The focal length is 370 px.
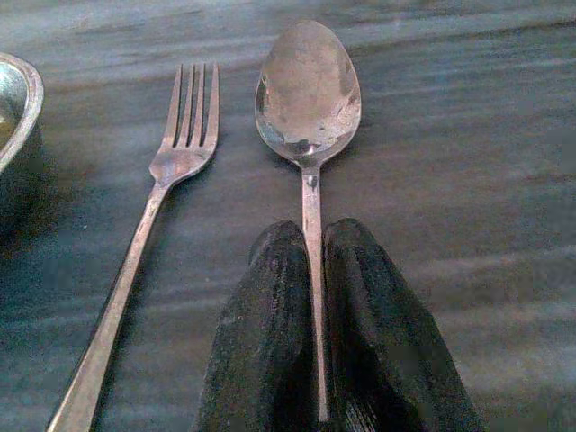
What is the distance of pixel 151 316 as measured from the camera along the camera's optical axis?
0.318ft

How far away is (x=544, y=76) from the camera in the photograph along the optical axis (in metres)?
0.145

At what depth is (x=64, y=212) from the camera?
124 mm

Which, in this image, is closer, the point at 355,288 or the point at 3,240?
the point at 355,288

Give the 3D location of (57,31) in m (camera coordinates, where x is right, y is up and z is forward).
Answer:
(-0.146, 0.112, 0.229)

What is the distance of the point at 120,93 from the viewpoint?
0.558 feet

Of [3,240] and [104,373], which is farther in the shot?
[3,240]

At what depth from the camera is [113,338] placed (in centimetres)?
9.1

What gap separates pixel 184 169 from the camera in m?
0.127

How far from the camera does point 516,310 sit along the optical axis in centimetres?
8.8

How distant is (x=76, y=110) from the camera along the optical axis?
0.165m

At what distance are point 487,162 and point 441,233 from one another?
35mm

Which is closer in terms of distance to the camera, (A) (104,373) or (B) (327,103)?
(A) (104,373)

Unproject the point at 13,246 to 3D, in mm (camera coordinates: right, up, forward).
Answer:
(-89, -12, 117)

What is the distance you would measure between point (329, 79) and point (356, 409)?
0.359 feet

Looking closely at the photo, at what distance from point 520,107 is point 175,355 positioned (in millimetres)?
144

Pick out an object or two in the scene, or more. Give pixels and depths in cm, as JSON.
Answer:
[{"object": "slim metal fork", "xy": [157, 206], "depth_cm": 11.6}, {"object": "shiny steel spoon", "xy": [308, 99], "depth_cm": 13.5}]

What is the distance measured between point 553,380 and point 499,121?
0.296 ft
